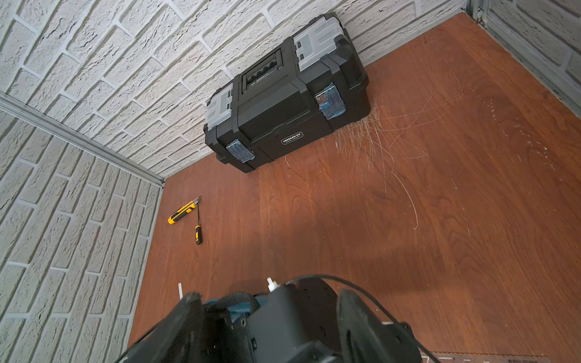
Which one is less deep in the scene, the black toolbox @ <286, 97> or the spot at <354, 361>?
the spot at <354, 361>
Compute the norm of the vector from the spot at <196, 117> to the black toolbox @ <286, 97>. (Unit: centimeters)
41.0 centimetres
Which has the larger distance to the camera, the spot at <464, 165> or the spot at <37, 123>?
the spot at <37, 123>
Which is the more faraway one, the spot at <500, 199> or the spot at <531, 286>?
the spot at <500, 199>
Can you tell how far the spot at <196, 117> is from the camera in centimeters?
73.2 centimetres
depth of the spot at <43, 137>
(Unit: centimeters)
66.6 centimetres
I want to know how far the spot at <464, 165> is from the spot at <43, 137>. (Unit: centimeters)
115.4 centimetres
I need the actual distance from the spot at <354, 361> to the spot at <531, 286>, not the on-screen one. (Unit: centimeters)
38.2 centimetres
